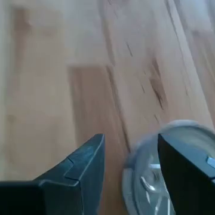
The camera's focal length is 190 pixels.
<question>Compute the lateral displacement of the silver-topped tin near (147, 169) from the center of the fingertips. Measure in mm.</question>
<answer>right 14</answer>
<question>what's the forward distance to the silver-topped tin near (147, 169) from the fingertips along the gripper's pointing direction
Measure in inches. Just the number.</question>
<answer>1.3</answer>
